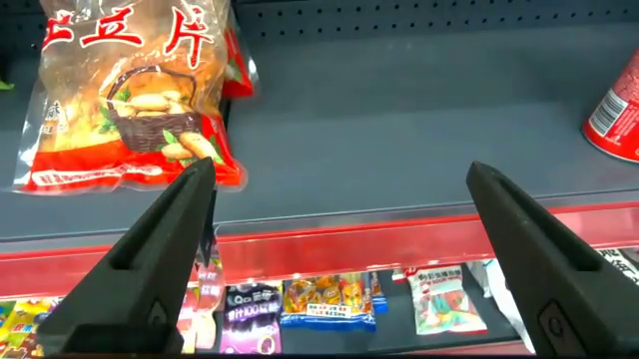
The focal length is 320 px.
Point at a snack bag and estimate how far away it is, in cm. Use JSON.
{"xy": [326, 300], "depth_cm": 53.7}
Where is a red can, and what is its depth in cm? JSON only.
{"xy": [611, 128], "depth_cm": 26.4}
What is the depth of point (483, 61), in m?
0.379
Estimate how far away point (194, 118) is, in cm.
24.1
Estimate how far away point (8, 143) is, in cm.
29.6
